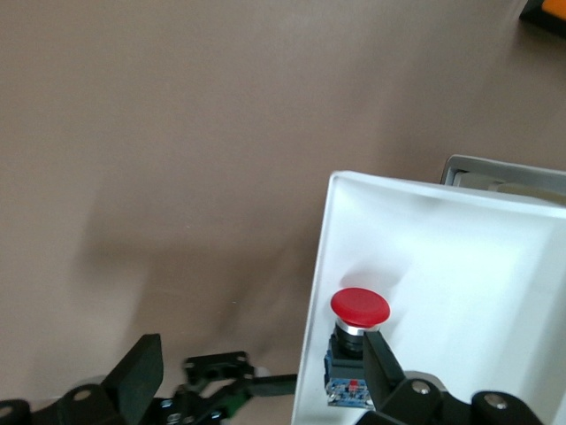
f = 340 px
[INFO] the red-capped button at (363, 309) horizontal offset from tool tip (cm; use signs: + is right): +5.8
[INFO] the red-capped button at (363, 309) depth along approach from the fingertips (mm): 41
